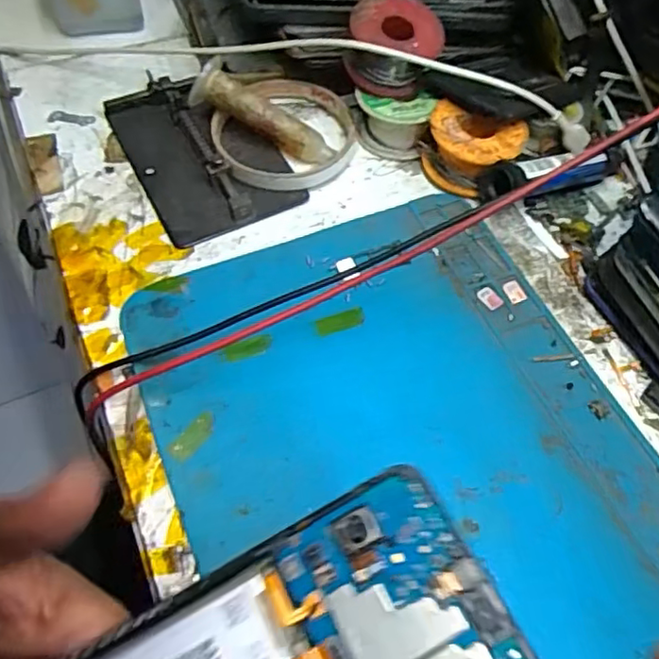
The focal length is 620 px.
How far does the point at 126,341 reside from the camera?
29.7cm

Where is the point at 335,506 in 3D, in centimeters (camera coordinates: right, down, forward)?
(0.2, 5.2, 18.3)

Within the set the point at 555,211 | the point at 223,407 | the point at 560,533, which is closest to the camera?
the point at 560,533

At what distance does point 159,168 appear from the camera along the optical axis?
35.7cm

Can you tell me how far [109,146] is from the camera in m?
0.367

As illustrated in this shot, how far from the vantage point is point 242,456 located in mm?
273

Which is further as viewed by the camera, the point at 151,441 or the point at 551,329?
the point at 551,329

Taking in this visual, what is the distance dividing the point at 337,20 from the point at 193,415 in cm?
24.1

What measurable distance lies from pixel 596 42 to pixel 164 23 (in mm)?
291

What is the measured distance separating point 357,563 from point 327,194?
0.227 meters

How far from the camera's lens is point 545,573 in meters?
0.249

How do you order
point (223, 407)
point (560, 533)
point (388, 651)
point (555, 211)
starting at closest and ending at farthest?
1. point (388, 651)
2. point (560, 533)
3. point (223, 407)
4. point (555, 211)

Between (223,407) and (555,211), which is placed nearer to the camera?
(223,407)

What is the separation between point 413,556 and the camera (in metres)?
0.172

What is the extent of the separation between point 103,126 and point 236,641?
31.0cm

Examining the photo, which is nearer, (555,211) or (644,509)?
(644,509)

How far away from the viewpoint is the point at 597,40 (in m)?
0.350

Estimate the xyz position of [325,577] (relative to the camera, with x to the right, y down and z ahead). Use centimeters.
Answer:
(-0.1, 6.9, 17.4)

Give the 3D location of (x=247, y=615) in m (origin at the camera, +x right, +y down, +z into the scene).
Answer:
(-0.022, 0.078, 0.171)

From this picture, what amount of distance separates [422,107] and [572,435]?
19.7 centimetres

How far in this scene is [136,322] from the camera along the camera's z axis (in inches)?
11.89

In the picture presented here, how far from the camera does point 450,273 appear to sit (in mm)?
324

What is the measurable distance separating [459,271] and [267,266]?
101 mm
